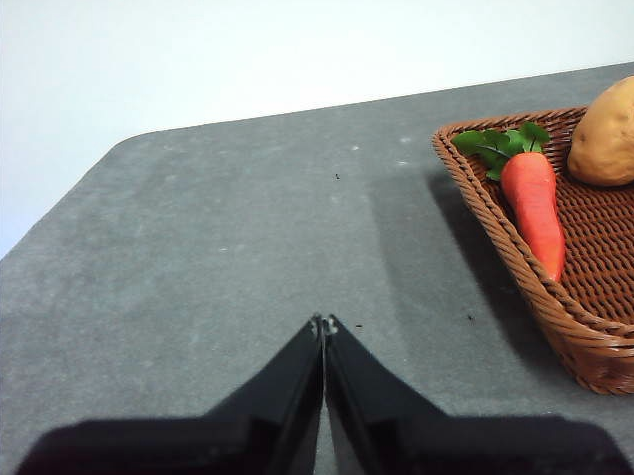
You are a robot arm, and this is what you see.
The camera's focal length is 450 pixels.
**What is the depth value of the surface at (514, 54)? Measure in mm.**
732

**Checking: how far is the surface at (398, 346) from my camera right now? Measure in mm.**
284

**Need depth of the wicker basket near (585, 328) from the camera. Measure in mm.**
190

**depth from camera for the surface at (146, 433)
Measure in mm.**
55

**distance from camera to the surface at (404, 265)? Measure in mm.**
353

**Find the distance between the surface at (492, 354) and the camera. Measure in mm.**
267

